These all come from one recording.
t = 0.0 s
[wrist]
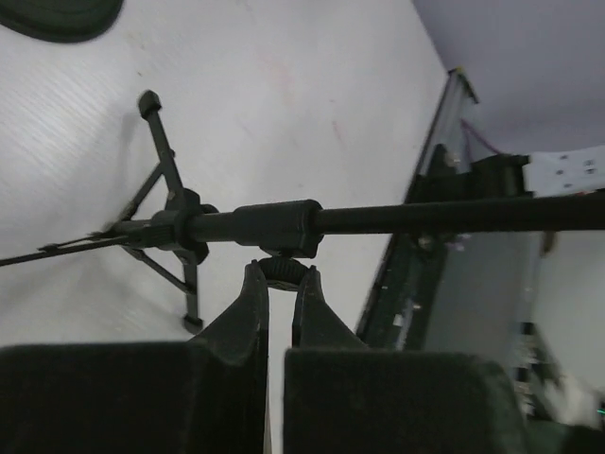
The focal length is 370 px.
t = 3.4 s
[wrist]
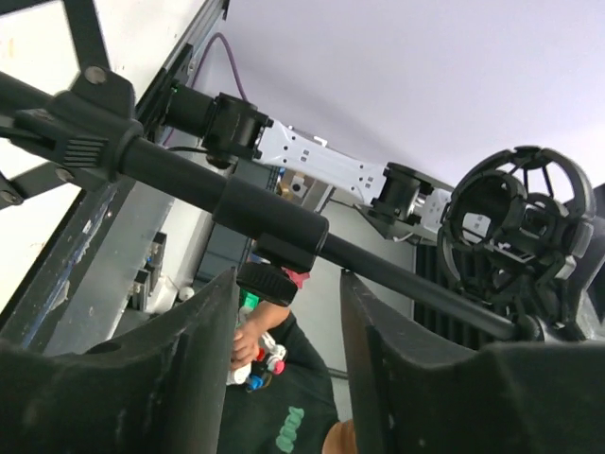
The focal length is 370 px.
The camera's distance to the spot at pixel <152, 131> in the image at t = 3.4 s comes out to 51 cm.
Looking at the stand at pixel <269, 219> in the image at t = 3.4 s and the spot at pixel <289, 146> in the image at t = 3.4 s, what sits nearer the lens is the stand at pixel <269, 219> in the image at t = 3.4 s.
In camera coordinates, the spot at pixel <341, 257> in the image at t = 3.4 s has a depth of 15 cm.
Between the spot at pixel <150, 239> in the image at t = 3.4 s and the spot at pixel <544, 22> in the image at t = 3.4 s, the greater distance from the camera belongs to the spot at pixel <150, 239> in the image at t = 3.4 s.
